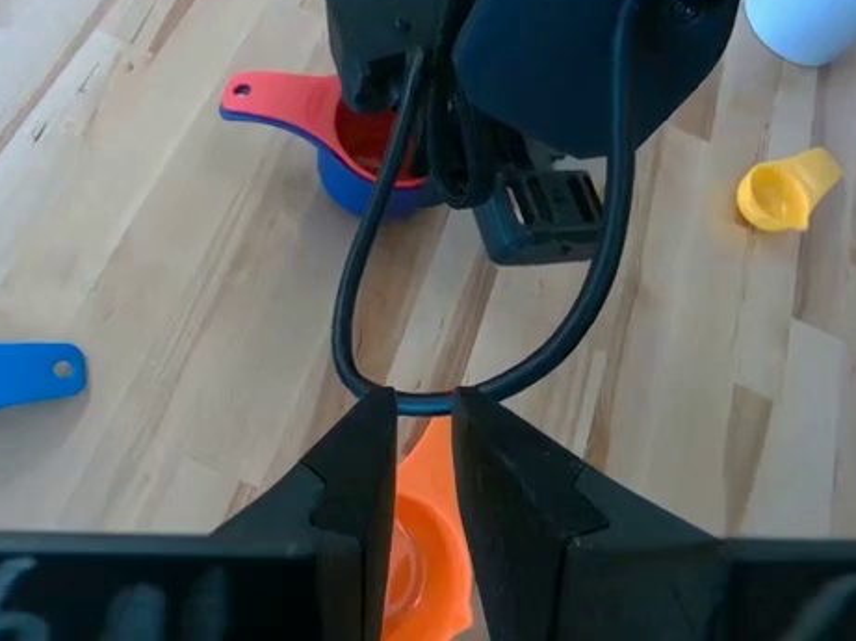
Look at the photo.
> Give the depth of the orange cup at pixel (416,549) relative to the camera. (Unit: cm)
31
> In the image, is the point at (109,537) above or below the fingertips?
below
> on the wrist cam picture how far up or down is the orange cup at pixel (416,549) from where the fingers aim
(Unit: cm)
down by 17
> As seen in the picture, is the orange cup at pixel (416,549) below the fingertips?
yes
